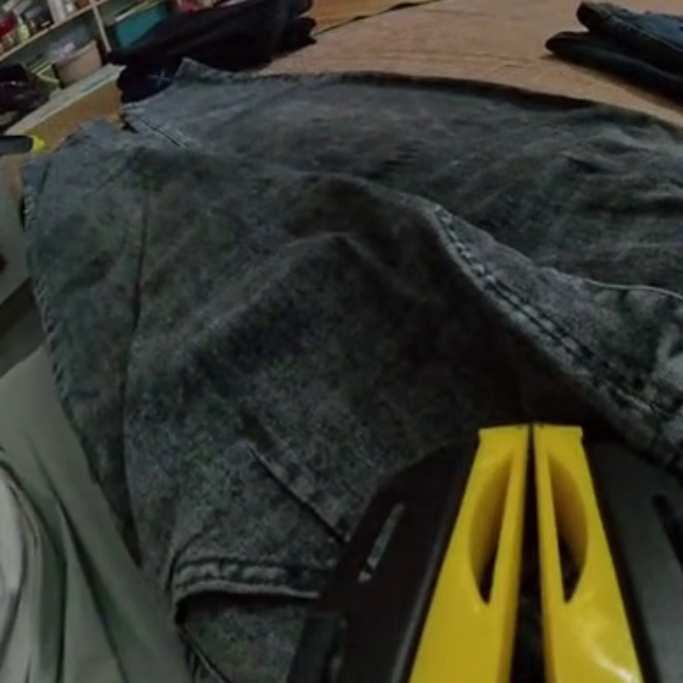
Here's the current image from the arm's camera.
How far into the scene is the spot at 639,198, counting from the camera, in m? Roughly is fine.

0.26

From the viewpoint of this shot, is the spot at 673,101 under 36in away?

Yes

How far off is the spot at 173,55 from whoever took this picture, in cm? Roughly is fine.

99

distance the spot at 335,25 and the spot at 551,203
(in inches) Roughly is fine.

41

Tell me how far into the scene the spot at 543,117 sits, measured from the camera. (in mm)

417

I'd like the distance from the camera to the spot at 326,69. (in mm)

768

